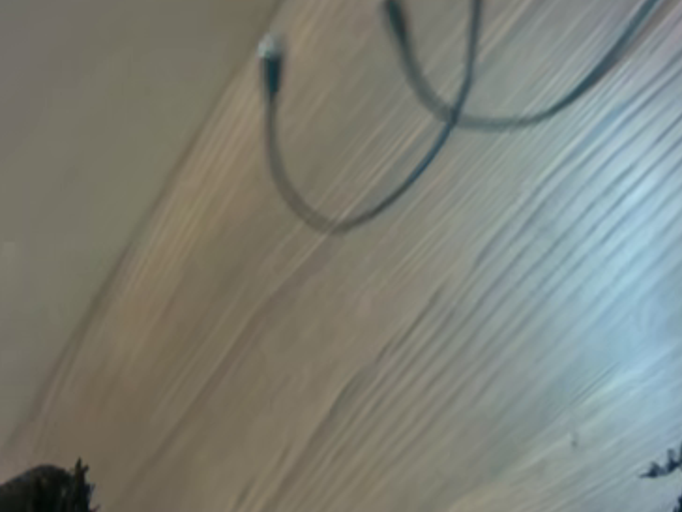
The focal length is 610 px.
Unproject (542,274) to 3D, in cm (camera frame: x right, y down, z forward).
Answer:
(12.9, 1.2, 38.1)

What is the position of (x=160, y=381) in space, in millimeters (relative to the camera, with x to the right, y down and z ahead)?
(-176, 123, 604)

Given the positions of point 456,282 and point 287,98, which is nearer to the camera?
point 456,282

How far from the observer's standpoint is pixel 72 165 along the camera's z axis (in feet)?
1.648

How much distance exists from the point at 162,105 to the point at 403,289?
251 millimetres

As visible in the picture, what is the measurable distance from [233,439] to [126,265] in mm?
208

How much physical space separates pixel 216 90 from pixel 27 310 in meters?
0.286

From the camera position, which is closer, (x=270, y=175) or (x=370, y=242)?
(x=370, y=242)

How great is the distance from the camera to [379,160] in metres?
0.448

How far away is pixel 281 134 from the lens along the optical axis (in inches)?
19.64

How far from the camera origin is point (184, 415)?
58.5 cm

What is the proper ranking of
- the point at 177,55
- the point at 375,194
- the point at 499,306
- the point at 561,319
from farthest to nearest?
1. the point at 177,55
2. the point at 375,194
3. the point at 499,306
4. the point at 561,319

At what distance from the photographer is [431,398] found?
432 millimetres

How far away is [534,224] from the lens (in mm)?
382

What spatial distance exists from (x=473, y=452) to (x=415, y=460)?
48 millimetres

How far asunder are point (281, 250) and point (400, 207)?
11.6cm

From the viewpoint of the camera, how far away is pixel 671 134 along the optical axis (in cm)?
33.4

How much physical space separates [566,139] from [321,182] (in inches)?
7.48

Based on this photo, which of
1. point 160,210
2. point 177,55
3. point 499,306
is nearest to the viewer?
point 499,306

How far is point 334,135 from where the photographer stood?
46.9cm

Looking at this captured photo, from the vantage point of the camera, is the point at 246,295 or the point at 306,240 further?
the point at 246,295

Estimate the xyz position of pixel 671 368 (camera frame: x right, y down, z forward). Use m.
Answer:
(0.193, 0.066, 0.339)

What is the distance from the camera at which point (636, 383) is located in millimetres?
350
